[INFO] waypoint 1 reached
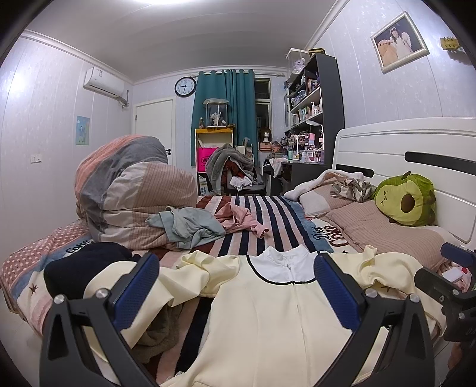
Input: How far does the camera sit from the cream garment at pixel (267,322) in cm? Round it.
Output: about 32 centimeters
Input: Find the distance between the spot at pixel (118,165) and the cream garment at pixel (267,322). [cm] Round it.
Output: about 80 centimeters
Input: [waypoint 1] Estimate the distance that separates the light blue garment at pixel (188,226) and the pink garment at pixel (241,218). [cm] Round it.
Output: about 27 centimeters
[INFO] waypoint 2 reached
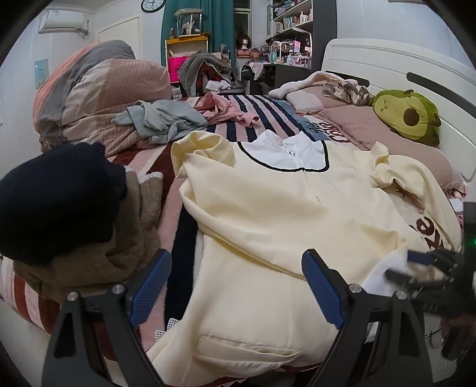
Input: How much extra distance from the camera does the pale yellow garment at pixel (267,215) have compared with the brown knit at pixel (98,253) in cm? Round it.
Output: about 12 centimeters
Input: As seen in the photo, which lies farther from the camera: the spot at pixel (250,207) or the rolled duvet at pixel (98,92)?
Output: the rolled duvet at pixel (98,92)
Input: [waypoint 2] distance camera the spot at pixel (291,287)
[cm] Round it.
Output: about 18 centimeters
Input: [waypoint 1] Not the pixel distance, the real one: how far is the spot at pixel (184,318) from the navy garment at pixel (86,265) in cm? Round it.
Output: about 23 centimeters
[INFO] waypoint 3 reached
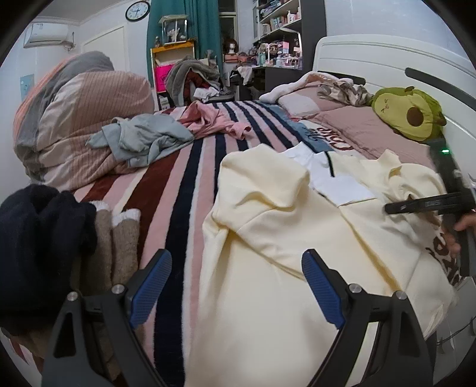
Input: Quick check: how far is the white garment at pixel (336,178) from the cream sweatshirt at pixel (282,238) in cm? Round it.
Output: about 22 centimeters
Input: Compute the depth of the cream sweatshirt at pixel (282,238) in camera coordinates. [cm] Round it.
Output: about 23 centimeters
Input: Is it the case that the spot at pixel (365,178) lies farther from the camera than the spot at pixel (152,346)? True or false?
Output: true
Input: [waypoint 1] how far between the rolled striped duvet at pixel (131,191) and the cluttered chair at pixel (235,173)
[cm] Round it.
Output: about 163 centimeters
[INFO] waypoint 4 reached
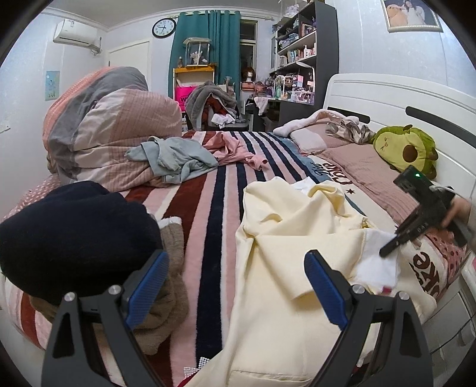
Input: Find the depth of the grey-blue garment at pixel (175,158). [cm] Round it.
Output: about 56 centimeters
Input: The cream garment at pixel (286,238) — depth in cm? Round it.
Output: about 29 centimeters
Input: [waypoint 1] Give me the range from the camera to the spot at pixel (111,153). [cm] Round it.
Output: about 71 centimeters
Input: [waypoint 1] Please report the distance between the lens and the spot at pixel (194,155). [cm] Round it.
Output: about 297 centimeters
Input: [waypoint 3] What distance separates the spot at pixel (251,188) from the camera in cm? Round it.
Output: about 29 centimeters
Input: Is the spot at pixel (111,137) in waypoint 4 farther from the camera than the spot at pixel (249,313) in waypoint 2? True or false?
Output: true
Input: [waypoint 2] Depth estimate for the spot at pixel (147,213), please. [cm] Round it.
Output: about 25 centimeters
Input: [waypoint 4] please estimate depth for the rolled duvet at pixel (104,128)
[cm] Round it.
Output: about 43 centimeters
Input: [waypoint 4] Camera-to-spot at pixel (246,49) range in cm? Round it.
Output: about 225 centimeters
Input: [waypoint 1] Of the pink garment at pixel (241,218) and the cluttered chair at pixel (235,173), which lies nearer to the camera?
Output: the pink garment
